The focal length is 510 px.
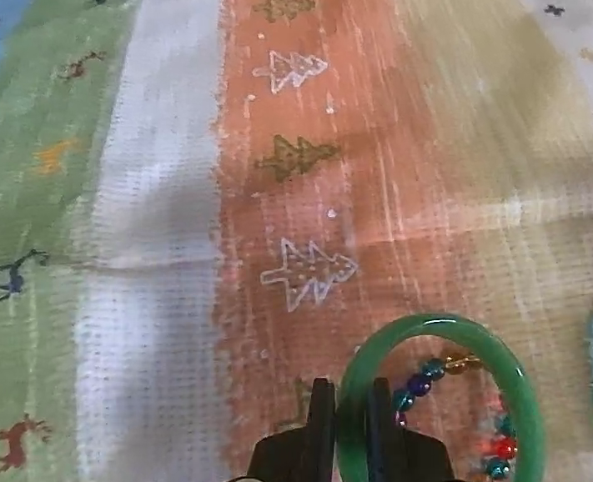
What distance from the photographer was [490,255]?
0.22 m

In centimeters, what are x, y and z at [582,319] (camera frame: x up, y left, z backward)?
(-3.3, -12.4, -19.6)

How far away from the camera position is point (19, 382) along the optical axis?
204 millimetres

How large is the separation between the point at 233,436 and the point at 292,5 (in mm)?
273

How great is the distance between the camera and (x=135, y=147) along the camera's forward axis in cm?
26.7

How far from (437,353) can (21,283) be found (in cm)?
19.8

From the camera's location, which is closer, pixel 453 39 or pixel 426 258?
pixel 426 258

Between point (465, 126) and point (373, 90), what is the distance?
0.182 ft

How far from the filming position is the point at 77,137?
0.28 metres

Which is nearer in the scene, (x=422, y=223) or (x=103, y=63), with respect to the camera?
(x=422, y=223)

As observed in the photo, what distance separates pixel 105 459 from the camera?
18.3cm

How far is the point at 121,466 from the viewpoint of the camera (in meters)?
0.18

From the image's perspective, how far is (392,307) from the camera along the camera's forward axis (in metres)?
0.21

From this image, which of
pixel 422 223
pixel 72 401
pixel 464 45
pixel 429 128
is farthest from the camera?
pixel 464 45

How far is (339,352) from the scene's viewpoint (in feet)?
0.66

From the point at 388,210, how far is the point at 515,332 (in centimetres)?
8.0

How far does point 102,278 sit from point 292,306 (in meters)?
0.09

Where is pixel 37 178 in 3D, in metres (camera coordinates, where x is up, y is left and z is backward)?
(0.037, 0.148, -0.265)

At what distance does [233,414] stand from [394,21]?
25.5cm

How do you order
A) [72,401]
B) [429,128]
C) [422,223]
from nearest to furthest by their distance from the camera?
[72,401]
[422,223]
[429,128]

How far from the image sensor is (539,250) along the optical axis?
215 millimetres

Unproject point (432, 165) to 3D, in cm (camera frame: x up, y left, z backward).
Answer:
(3.8, -6.6, -24.3)

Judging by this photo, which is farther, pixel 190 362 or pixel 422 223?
pixel 422 223
